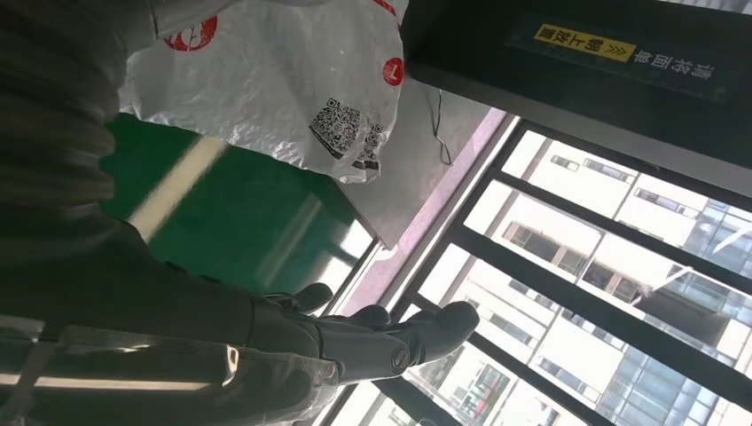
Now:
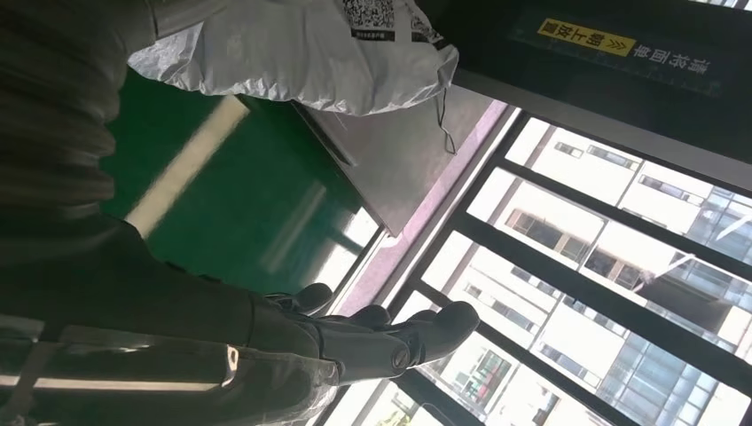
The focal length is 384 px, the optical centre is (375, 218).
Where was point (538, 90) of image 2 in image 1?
[537, 96]
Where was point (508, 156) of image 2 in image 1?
[505, 169]
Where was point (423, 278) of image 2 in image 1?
[420, 291]
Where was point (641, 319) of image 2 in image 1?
[640, 333]
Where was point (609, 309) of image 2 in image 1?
[607, 322]
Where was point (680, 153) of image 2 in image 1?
[685, 161]
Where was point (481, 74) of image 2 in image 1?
[477, 80]
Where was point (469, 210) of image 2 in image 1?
[466, 223]
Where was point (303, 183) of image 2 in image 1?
[295, 192]
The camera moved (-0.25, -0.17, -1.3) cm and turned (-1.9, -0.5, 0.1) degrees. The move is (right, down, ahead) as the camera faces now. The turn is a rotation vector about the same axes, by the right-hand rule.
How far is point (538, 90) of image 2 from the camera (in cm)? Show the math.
Match in image 1: (537, 96)
Lens distortion: small
With the camera's turn undone = (537, 96) rotated by (1.9, 0.5, -0.1) degrees = (543, 81)
Disparity in y = 81 - 90 = -9 px, too small to triangulate
Estimated depth ≈ 31.0 cm
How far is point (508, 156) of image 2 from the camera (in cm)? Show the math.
Match in image 1: (505, 169)
Lens distortion: small
With the camera's turn undone = (505, 169) rotated by (1.9, 0.5, -0.1) degrees = (509, 156)
Disparity in x = 509 - 508 = 1 px, too small to triangulate
Estimated depth ≈ 216.7 cm
